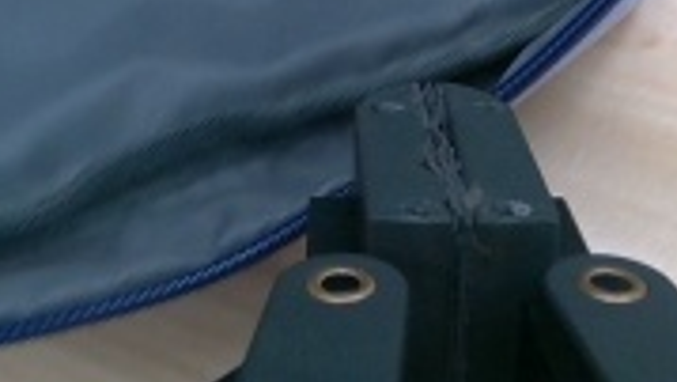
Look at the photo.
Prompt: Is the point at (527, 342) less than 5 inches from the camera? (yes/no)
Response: yes

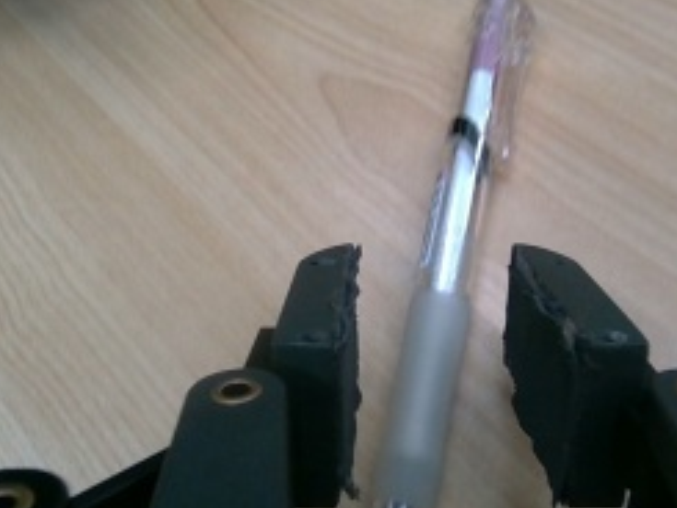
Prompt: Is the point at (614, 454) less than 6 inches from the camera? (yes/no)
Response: yes

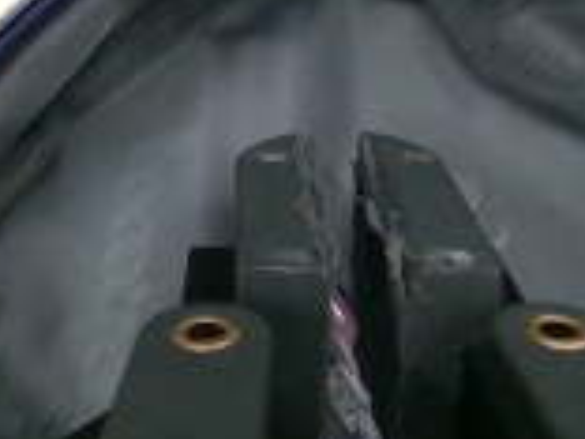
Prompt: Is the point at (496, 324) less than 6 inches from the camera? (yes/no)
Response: yes

